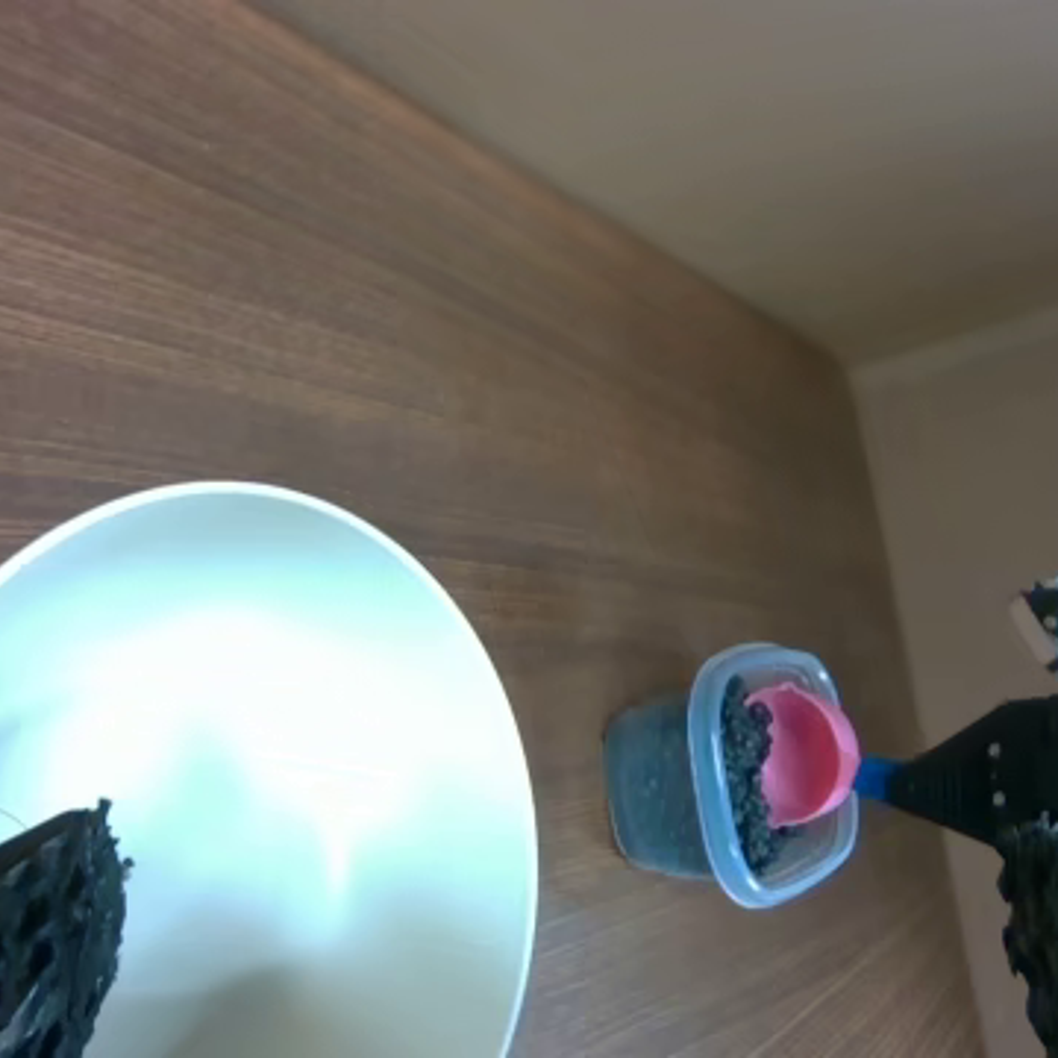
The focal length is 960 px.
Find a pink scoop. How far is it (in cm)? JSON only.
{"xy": [809, 768], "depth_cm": 49.7}
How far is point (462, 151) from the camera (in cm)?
49.6
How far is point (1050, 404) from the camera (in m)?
0.83
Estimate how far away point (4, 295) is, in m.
0.28
